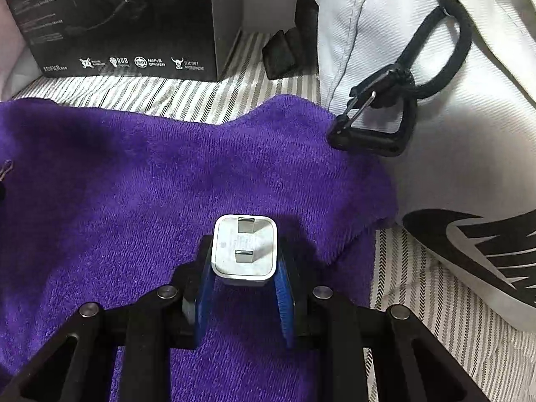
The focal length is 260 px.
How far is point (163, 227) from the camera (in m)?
0.131
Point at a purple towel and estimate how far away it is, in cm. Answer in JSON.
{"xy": [112, 199], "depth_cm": 13.8}
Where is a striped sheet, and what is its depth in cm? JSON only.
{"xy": [405, 273], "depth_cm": 12.3}
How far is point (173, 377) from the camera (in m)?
0.093
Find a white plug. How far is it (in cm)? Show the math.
Pixel: (245, 239)
Opposite edges: (243, 285), (245, 215)
Apparent span = sqrt((245 - 243)**2 + (285 - 215)**2) = 70 px
True span ~ 2.9 cm
Depth = focal length * true span / apparent span = 260 * 2.9 / 70 = 10.8 cm
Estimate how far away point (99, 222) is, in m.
0.132
